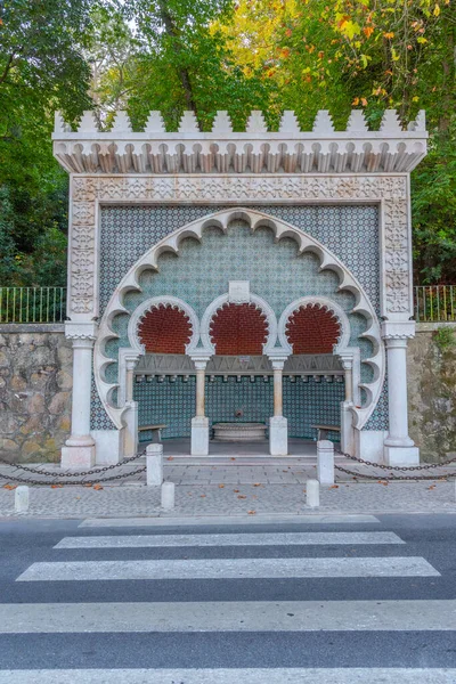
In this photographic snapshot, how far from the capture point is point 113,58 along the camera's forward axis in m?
24.7

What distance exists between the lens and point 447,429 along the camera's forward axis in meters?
10.4

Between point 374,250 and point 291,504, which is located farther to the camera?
point 374,250

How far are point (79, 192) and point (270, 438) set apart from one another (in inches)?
266

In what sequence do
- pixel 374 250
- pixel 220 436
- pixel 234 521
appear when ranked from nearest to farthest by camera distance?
pixel 234 521 < pixel 374 250 < pixel 220 436

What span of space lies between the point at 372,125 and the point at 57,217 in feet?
40.0

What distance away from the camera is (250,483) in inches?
339

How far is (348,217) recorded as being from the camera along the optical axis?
10.5m

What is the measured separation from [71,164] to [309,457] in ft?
26.4

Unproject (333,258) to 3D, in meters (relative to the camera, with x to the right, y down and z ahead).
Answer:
(2.27, -1.80, 10.43)

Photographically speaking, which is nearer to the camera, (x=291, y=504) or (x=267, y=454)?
(x=291, y=504)

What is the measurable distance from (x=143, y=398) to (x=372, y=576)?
9.32m

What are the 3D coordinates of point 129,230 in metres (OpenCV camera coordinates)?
(-2.14, -2.41, 10.55)

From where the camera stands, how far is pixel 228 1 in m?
17.3

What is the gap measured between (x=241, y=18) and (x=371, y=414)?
60.8 feet

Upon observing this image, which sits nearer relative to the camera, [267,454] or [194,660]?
[194,660]

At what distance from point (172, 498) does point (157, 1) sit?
1632cm

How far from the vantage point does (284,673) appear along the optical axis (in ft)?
9.68

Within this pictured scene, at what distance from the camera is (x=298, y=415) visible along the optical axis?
14078 mm

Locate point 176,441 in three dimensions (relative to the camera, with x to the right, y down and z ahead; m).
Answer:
(-1.45, 2.79, 13.57)

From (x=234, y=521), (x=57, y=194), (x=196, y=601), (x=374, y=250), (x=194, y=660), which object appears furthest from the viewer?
(x=57, y=194)

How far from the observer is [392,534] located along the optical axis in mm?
5922

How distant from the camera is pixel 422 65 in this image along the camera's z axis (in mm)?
14164
